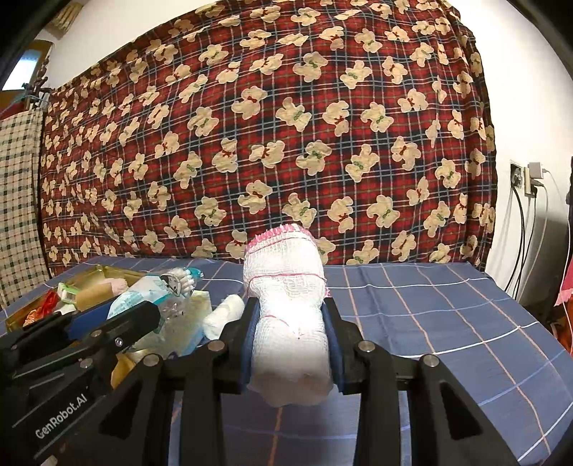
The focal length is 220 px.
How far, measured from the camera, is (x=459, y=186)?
1.309 ft

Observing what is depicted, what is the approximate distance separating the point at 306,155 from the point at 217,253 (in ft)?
0.994

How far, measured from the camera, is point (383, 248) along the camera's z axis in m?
0.473

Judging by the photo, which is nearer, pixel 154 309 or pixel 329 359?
pixel 329 359

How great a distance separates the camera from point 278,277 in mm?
120

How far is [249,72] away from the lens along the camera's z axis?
0.356 m

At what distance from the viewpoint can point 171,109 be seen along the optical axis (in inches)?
15.35

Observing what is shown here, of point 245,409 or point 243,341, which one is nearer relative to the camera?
point 243,341

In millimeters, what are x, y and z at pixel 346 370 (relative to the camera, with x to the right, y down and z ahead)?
(20, 44, 68)

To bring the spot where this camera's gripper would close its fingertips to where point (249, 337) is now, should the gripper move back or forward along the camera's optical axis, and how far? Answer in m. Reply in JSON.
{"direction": "back", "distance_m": 0.043}

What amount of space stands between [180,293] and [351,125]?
1.422ft

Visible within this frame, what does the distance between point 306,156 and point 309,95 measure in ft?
0.459

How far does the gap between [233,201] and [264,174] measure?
0.090 metres

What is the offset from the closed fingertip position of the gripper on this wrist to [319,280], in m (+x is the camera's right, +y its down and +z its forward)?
(0.015, -0.019, -0.013)

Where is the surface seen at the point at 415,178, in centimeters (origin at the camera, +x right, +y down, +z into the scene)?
(27.5, -14.9, 40.8)

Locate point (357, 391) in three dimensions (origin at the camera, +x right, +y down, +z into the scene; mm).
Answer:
(25, 52, 64)

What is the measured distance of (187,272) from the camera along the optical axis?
0.604 feet

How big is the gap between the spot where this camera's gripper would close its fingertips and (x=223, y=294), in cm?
26.9

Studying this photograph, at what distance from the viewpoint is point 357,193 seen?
44.4 cm

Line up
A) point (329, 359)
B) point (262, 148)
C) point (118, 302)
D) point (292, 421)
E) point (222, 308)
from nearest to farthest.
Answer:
1. point (329, 359)
2. point (118, 302)
3. point (292, 421)
4. point (222, 308)
5. point (262, 148)

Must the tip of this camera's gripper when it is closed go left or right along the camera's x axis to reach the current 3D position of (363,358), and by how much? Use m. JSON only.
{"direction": "right", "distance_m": 0.026}

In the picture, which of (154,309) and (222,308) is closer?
(154,309)

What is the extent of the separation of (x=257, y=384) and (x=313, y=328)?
3.7 cm

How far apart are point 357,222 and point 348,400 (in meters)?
0.371

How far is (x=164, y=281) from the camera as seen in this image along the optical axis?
0.474ft

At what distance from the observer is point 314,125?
1.307 feet

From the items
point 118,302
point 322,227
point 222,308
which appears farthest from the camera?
point 322,227
